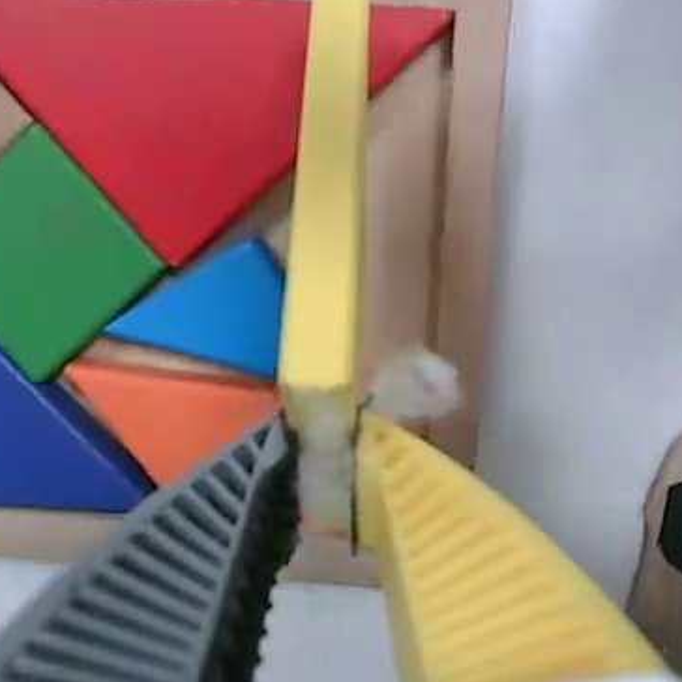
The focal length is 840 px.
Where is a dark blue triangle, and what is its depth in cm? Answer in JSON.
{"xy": [8, 441], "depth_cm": 16.5}
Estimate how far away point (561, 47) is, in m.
0.15
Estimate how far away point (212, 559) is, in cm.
9.6
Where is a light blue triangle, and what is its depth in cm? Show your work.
Location: (216, 315)
Endpoints: (190, 355), (217, 254)
Apparent span = √((217 - 190)² + (355 - 254)²) = 105 px
Actual span ≈ 2.0 cm
Distance = focal length × actual span / apparent span = 840 × 2.0 / 105 = 16.0 cm
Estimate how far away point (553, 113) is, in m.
0.16
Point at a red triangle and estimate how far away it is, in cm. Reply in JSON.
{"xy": [169, 90], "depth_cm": 15.2}
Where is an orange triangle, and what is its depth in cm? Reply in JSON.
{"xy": [173, 418], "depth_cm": 16.2}
